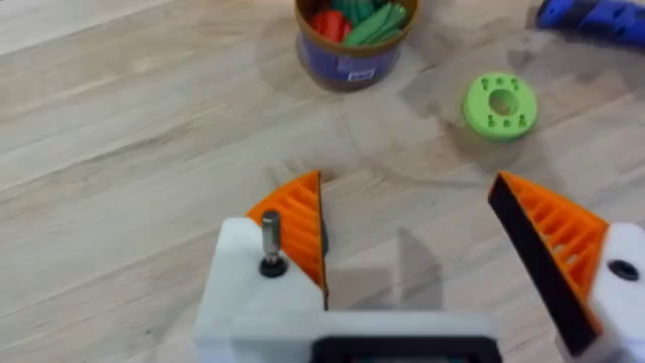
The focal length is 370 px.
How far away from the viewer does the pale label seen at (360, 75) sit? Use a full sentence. From the lens, the pale label seen at (360, 75) is about 44.8 cm away.
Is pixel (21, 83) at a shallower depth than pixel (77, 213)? nope
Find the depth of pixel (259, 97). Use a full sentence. In this image, the depth of pixel (259, 97) is roughly 49.6 cm.
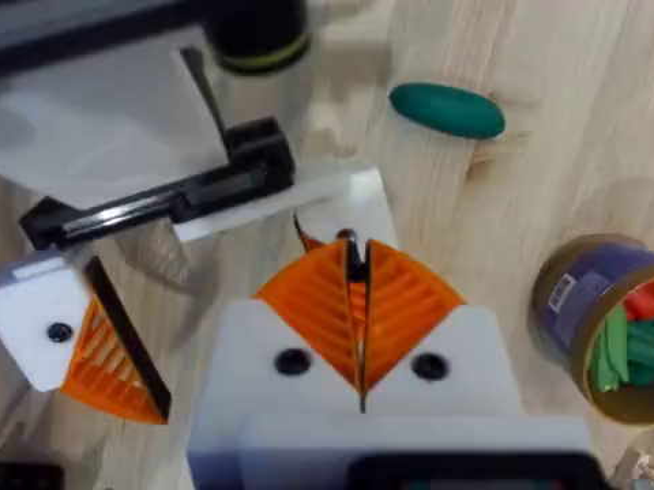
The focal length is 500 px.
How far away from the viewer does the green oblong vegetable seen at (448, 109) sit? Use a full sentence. From the lens, the green oblong vegetable seen at (448, 109) is about 35.5 cm away.
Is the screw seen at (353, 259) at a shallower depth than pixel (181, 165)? nope
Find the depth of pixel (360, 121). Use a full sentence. In this image, the depth of pixel (360, 121) is roughly 38.1 cm.
